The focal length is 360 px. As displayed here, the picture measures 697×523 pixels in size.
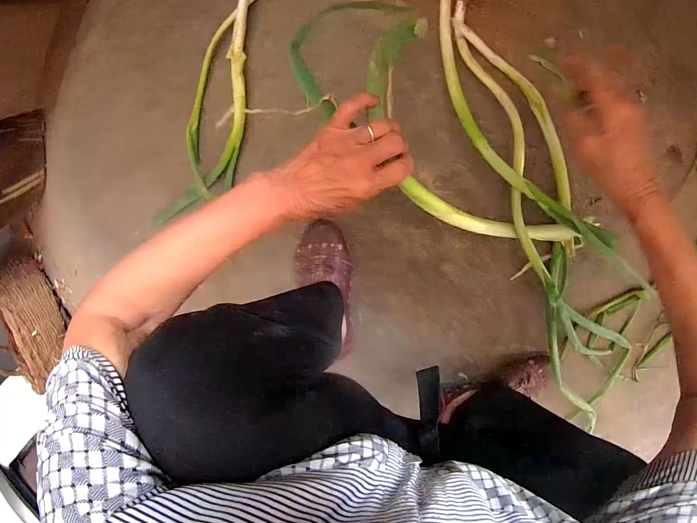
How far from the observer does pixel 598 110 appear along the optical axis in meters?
0.207

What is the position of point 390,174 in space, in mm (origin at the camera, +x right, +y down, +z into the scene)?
(36, -76, 306)

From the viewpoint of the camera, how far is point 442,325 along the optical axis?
20.26 inches

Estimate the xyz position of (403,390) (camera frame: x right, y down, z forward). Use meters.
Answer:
(0.088, 0.218, 0.573)

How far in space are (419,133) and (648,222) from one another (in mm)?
299

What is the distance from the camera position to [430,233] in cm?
48.2

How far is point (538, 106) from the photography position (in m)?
0.344

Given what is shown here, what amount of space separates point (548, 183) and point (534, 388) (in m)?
0.323

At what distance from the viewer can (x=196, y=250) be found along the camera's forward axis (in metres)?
0.282

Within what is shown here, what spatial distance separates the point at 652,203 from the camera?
19.4cm

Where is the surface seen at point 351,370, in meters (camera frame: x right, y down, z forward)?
(0.001, 0.185, 0.593)

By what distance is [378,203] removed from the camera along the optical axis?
499 mm

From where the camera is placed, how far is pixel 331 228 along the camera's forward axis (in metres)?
0.493

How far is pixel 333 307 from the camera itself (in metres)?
0.411

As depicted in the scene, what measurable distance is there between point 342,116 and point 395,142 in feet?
0.170
